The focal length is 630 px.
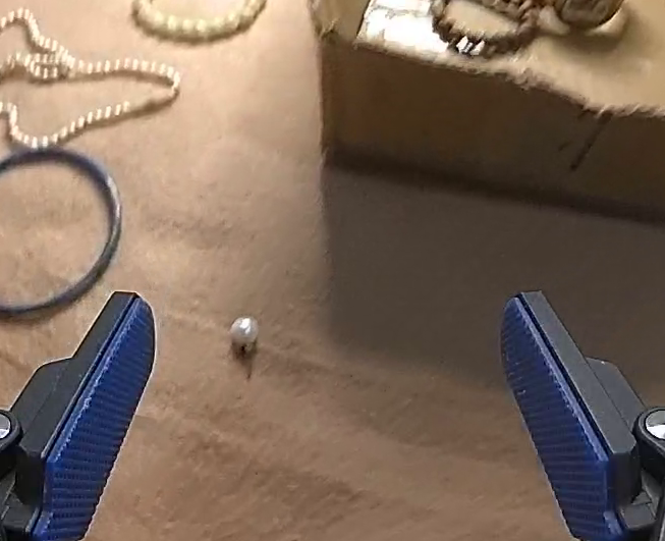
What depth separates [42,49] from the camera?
25.3 cm

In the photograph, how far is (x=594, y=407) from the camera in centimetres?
8.4

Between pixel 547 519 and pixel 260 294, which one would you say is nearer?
pixel 547 519

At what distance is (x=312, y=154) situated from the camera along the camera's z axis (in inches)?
8.98

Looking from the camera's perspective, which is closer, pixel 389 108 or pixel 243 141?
pixel 389 108

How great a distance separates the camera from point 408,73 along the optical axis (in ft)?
0.553

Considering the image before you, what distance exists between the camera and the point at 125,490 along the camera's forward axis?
17.3 centimetres

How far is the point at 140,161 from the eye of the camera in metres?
0.226

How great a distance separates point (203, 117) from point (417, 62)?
4.10 inches

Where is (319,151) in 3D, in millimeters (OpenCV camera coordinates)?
(-5, -44, 229)

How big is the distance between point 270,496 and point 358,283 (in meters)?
0.074

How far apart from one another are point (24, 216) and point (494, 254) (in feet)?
0.558

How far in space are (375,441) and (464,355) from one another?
39 mm

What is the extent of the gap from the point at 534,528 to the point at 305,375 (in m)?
0.084

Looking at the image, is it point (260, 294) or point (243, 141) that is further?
point (243, 141)

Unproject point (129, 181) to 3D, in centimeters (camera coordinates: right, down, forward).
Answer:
(-7.5, -3.1, 22.2)

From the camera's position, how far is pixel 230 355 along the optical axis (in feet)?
0.636

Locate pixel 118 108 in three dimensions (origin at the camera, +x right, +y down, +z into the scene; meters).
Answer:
(-0.087, -0.063, 0.237)

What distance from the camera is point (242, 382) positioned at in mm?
190

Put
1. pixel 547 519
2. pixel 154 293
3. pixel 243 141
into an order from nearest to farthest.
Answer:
pixel 547 519, pixel 154 293, pixel 243 141

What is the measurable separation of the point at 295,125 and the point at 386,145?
1.80 inches

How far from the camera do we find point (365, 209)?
0.217 meters

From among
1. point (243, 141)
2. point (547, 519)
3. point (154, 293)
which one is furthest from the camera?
point (243, 141)
